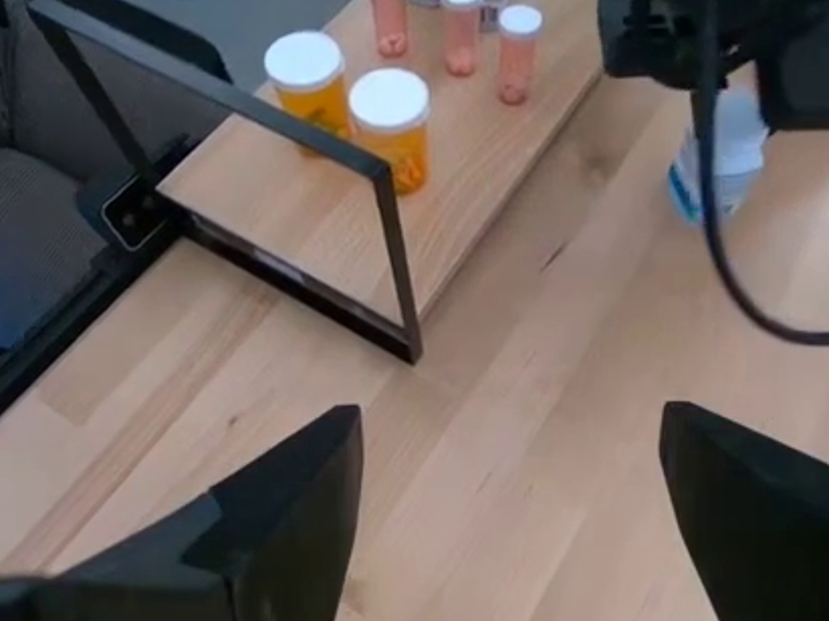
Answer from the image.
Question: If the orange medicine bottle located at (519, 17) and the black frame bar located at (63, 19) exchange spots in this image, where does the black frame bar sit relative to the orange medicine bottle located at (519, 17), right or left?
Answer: right

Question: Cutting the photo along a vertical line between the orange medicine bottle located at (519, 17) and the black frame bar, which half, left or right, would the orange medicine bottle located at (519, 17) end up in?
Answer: right

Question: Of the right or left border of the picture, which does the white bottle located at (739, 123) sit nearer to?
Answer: right

